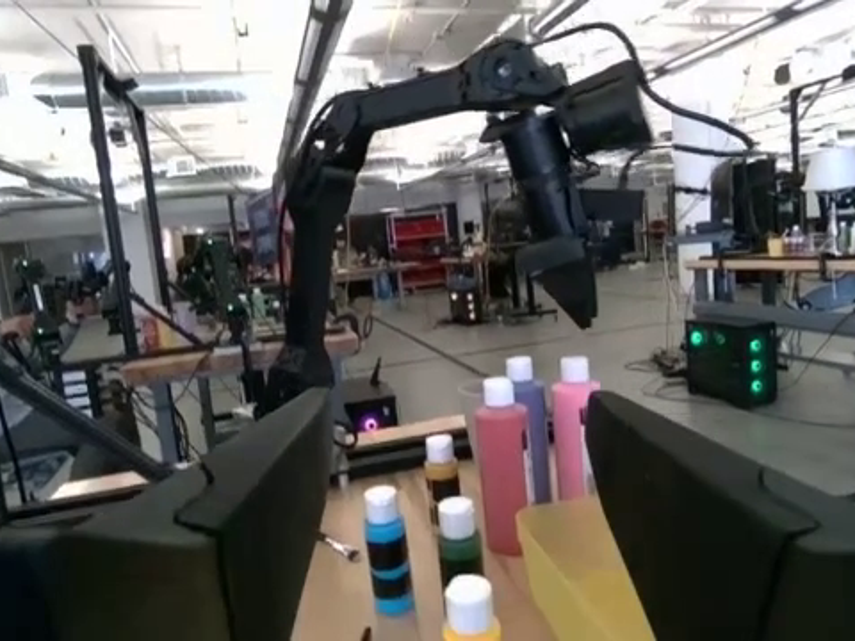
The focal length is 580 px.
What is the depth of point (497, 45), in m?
0.53
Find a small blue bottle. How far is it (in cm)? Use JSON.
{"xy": [385, 533], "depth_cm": 45.8}
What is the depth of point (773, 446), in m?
2.74
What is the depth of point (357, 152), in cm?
65.0
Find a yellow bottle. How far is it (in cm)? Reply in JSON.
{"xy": [472, 606], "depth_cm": 32.1}
